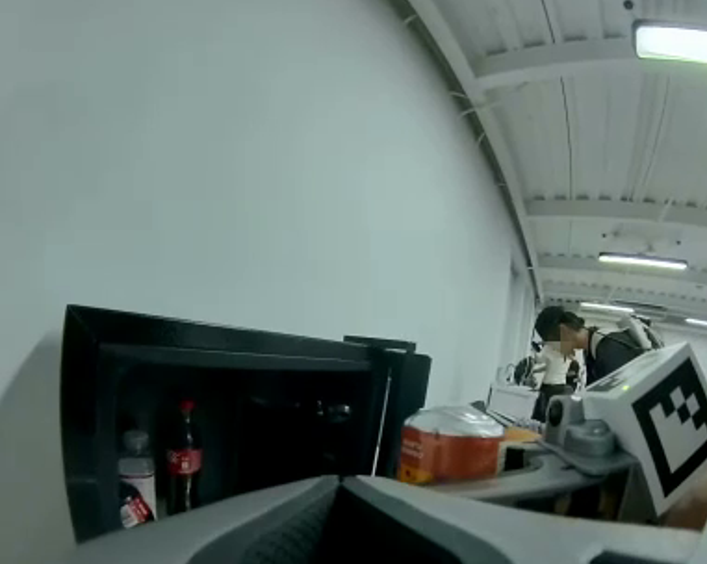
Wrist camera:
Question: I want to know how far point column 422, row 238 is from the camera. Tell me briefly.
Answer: About 141.8cm from the camera.

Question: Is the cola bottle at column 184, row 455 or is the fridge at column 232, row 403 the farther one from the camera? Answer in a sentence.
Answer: The fridge is deeper.

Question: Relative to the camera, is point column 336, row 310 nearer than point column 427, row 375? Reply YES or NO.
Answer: NO.

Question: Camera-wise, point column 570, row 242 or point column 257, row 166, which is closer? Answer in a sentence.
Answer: Point column 257, row 166 is closer.

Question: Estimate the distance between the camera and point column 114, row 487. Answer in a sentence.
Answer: Its depth is about 11.5cm.

